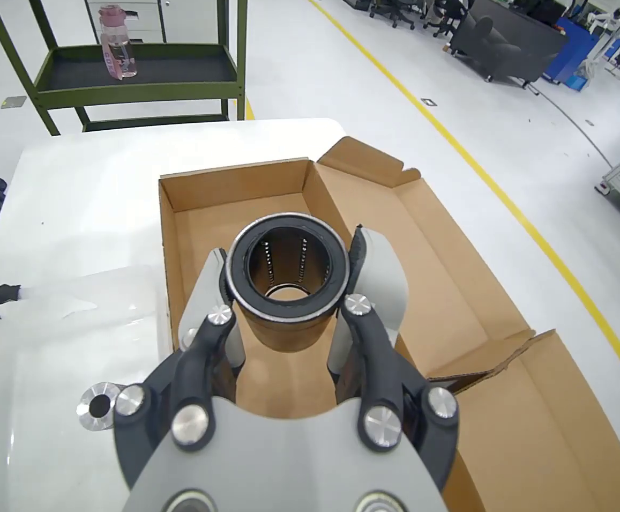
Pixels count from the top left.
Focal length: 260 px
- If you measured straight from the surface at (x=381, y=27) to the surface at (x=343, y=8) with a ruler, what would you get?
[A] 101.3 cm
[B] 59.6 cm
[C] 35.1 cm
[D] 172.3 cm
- B
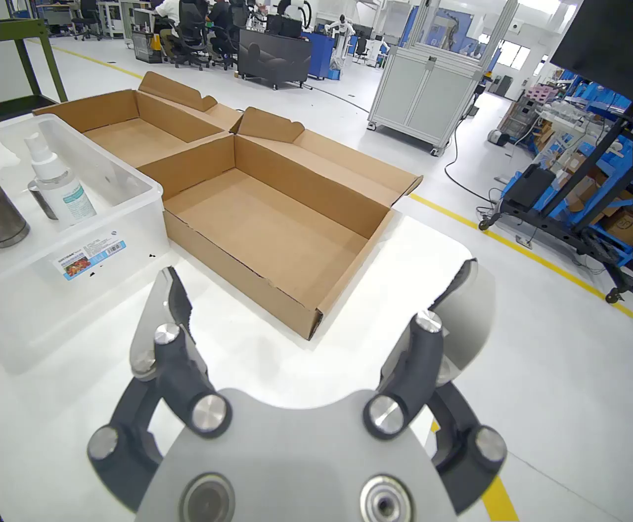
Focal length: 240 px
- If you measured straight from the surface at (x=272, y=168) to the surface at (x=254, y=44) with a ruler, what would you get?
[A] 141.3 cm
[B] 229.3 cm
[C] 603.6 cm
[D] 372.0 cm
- D
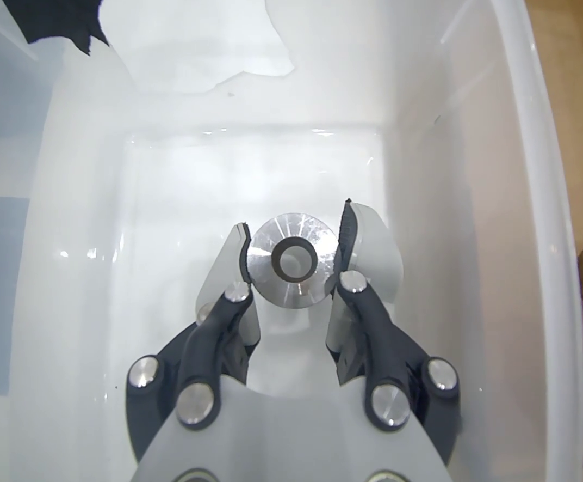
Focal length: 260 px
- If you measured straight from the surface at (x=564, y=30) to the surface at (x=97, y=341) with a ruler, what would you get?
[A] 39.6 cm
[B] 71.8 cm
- A
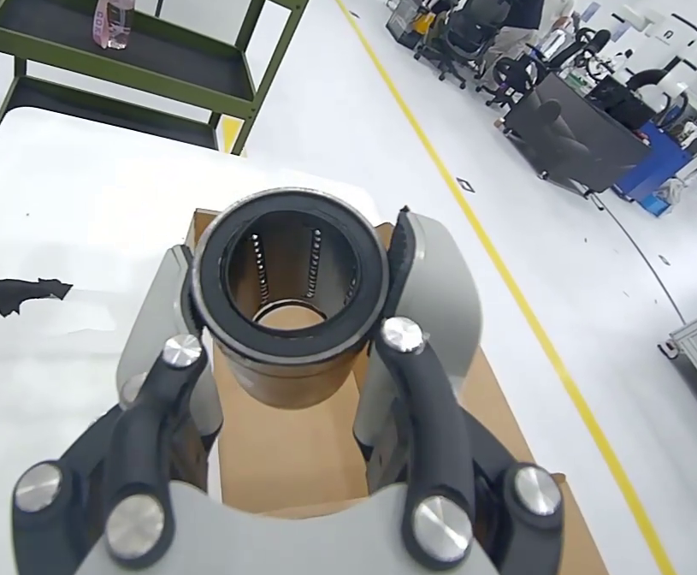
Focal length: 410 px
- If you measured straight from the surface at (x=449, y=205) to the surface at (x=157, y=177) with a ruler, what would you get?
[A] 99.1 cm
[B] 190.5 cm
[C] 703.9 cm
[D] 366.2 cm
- B
